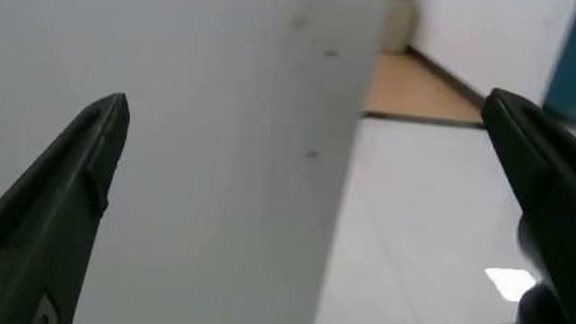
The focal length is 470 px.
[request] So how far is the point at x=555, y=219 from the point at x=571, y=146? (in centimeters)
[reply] approx 1.6 centimeters
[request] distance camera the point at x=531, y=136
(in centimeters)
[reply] It's roughly 10.4 centimeters from the lens.
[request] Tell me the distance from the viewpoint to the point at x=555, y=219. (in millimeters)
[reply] Its depth is about 96 millimeters.
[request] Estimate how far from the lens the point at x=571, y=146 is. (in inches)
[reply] Close to 3.9 inches.
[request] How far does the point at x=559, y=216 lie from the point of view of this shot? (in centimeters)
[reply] That's 9.5 centimeters.
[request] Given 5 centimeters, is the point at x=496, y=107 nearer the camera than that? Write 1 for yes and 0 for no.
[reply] 0
